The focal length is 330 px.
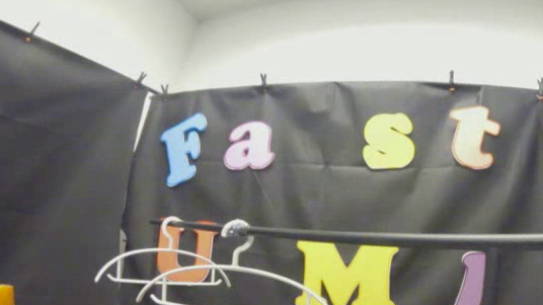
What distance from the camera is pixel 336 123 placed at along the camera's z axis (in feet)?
4.05

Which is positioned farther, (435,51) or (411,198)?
(435,51)

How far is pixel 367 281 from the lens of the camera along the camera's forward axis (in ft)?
3.02

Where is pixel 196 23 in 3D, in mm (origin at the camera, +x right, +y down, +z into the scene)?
(-673, -1246, 2528)

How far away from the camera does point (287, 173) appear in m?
1.20

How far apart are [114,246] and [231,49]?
5.351ft

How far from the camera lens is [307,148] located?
122.5 cm

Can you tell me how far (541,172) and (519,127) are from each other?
22.3cm

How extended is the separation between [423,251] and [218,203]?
77.8 centimetres

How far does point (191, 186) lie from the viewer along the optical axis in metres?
1.31

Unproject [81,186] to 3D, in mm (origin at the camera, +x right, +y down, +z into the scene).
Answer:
(-774, 121, 1148)

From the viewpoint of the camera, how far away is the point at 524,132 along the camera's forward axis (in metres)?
0.97

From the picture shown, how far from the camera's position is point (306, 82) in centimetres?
137.8

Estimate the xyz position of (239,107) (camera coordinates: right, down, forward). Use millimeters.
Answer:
(-143, -223, 1418)

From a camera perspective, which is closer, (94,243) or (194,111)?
(94,243)

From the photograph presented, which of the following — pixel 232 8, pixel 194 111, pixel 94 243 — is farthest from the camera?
pixel 232 8

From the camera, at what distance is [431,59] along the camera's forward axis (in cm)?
159.6

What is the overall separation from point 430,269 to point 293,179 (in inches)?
23.47

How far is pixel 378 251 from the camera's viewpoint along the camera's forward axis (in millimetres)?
950

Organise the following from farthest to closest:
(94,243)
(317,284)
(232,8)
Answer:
(232,8)
(94,243)
(317,284)

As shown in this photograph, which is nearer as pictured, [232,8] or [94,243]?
[94,243]

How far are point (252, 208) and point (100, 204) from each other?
0.65m

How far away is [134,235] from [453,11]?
2317mm
